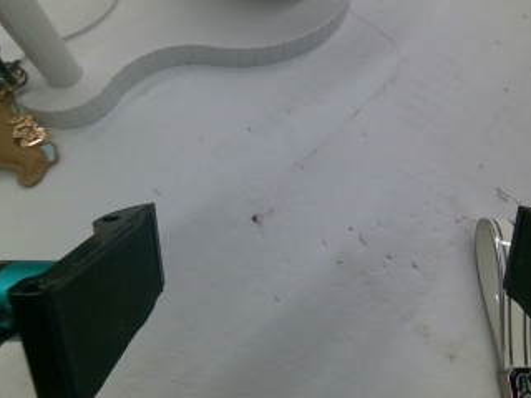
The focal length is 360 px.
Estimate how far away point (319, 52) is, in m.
0.249
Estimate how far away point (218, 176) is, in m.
0.204
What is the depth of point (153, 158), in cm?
20.6
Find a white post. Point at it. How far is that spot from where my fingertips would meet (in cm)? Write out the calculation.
Where the fingertips would meet: pixel (330, 219), depth ≈ 11.2 cm
White post: pixel (22, 17), depth ≈ 16.8 cm
Forward = object depth - fingertip depth = 16.8 - 11.2 = 5.6 cm
Right of the fingertips ≈ -13.9 cm
Down from the fingertips ≈ -9.2 cm
Total distance = √(forward² + right² + down²) = √(5.6² + (-13.9)² + (-9.2)²) = 17.6 cm
